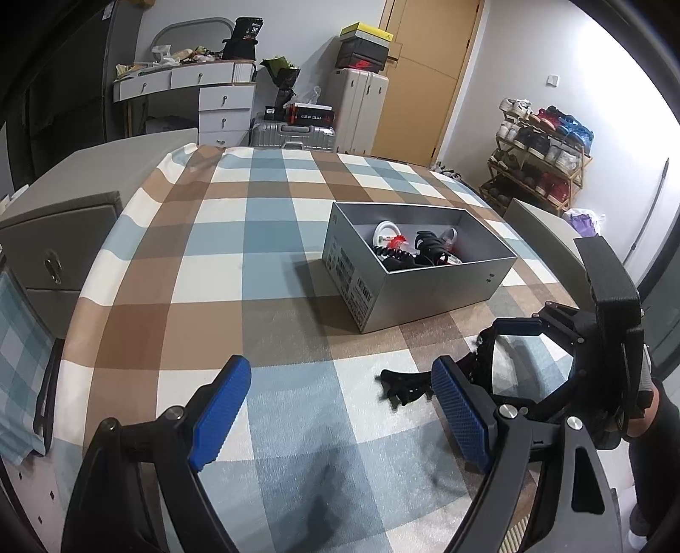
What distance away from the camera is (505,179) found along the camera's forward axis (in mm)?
1456

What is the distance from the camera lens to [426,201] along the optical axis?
449 mm

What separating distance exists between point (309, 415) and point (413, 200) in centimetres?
40.0

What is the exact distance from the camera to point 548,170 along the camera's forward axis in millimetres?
1078

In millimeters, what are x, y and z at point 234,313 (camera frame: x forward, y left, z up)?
(195, 84, -18)

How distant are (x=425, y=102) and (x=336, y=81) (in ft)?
3.16

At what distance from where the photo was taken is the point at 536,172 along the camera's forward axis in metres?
1.17

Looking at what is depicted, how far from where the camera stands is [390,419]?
15.9cm

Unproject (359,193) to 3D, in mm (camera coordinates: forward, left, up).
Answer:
(405, -30, 158)

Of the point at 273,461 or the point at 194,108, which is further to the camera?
the point at 194,108

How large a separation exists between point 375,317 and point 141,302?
0.20 metres

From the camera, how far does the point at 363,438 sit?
146 mm

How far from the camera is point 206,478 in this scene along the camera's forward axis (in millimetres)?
106

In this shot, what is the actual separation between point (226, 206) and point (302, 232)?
113 millimetres

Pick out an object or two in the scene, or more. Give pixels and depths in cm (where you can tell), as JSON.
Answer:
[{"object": "grey cabinet", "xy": [63, 238]}, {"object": "silver box", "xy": [424, 294], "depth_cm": 20.1}, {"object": "shoe rack", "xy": [540, 157], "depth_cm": 104.6}]

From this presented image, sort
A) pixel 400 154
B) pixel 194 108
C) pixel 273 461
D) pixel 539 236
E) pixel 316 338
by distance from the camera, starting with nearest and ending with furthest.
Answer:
pixel 273 461 → pixel 316 338 → pixel 539 236 → pixel 194 108 → pixel 400 154

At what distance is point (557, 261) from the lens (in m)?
0.42

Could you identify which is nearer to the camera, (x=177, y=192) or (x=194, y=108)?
(x=177, y=192)
